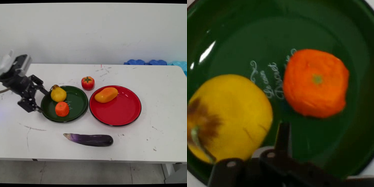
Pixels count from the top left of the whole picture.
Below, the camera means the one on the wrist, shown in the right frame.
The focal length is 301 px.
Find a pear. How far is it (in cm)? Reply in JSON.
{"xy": [228, 117], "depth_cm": 23.3}
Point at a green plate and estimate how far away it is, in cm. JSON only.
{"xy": [297, 20], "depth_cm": 30.9}
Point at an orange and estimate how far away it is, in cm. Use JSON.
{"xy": [316, 82], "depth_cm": 25.0}
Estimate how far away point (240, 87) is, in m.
0.246
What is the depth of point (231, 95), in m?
0.239
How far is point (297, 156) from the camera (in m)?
0.281
